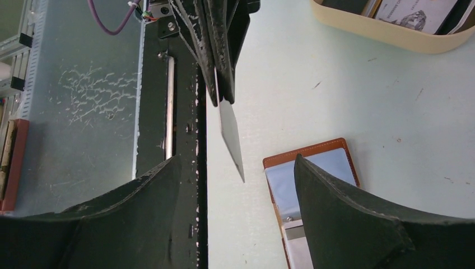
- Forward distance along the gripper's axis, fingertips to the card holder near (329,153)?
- roughly 7.6 cm
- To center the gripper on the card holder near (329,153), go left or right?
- right
